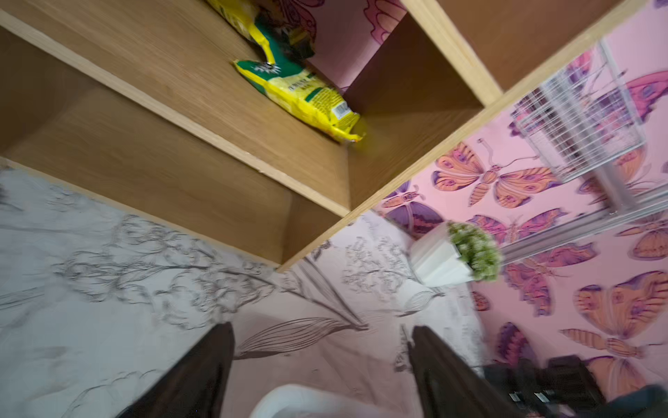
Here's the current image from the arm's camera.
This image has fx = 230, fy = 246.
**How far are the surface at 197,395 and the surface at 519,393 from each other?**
~680 millimetres

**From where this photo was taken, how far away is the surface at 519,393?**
~480 millimetres

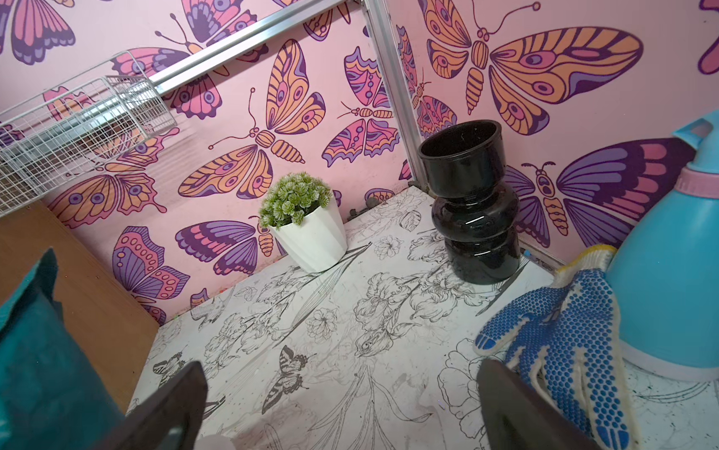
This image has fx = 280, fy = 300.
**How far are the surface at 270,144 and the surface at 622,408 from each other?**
~602 millimetres

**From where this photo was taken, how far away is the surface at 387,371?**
~345 millimetres

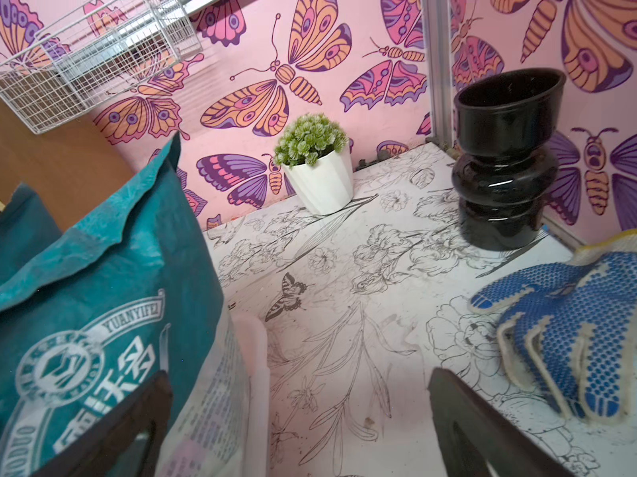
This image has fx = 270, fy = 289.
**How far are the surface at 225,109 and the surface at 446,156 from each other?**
~474 millimetres

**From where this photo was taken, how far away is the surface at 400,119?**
~630 millimetres

